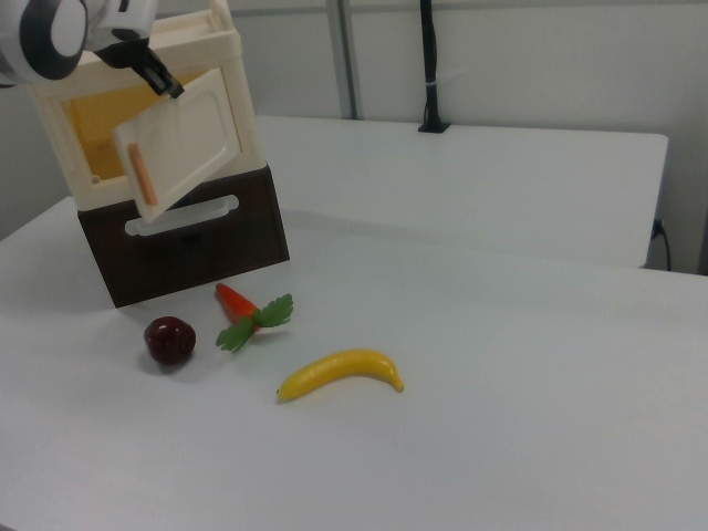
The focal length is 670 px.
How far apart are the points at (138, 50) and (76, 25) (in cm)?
14.5
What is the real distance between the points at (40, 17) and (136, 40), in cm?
18.1
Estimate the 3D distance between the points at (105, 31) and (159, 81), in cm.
11.8
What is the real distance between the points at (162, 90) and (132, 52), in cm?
6.6
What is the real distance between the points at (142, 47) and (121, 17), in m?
0.08
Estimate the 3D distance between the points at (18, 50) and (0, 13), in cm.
4.1
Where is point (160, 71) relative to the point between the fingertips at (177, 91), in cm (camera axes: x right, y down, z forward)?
-0.6, -1.1, -6.9
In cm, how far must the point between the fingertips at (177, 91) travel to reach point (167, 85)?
10.5
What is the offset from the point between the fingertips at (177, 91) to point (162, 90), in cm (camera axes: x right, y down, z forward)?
0.5, 2.5, -10.3
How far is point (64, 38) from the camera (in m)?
0.74
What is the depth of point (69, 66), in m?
0.76
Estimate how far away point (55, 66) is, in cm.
74.5
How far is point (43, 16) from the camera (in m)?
0.72
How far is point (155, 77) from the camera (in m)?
0.93
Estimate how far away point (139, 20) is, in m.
0.82
